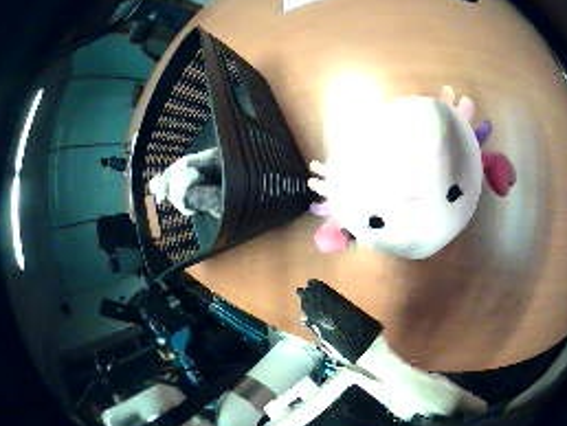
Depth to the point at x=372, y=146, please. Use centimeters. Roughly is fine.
8 centimeters, roughly.
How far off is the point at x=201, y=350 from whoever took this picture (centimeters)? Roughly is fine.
Estimated at 46 centimeters.
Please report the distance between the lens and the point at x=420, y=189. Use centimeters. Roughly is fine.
Looks like 6 centimeters.
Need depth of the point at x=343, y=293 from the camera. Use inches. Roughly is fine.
The point at x=343, y=293 sits about 7 inches away.
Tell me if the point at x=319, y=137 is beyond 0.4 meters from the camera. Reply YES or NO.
NO.
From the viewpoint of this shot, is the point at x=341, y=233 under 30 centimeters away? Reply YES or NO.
YES.
